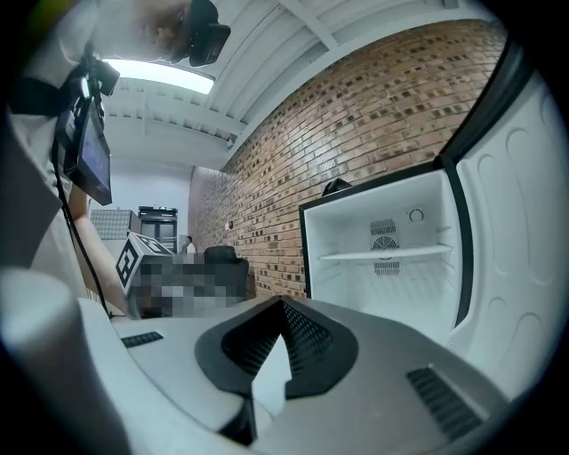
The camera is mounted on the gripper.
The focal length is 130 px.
Prompt: From where this photo was taken, how far away is point column 354, row 219, in millimetres? Reply in plain English.
Response: About 482 mm from the camera.

Prompt: Point column 339, row 241 and point column 354, row 219: distance, in millimetres? Reply in plain English.
Response: Just about 108 mm.

Prompt: Of the two, point column 262, row 199 and point column 283, row 254, which is closest to the camera? Reply in plain English.
Response: Point column 283, row 254.

Prompt: I'd like the distance from the camera to point column 339, row 241. In millimetres, please. Reply in plain English.
Response: The camera is 520 mm from point column 339, row 241.

Prompt: Measure how far point column 240, row 110 and point column 283, row 254 are from each other. In millimetres, please. Reply in plain English.
Response: Roughly 1890 mm.

Prompt: I'm checking: point column 180, row 193 further than 4000 mm from the camera?
Response: Yes

Prompt: Verify: point column 240, row 110 has smaller depth from the camera than point column 212, row 140.
Response: Yes

